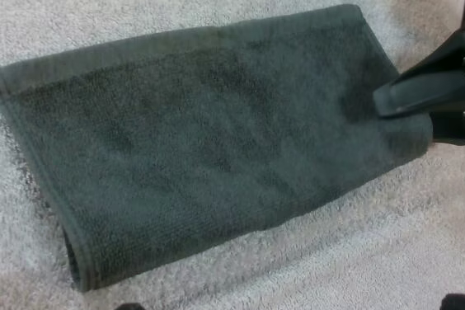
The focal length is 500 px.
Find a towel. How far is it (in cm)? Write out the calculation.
Pixel: (207, 140)
Opposite edges: (185, 30), (256, 230)
Span in pixels = √((256 - 185)² + (230 - 30)²) = 212 px
Real span ≈ 13.8 cm
Distance = focal length · real span / span in pixels = 500 · 13.8 / 212 = 32.5 cm
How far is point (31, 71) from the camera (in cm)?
28.0
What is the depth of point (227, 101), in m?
0.327
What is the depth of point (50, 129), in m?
0.270
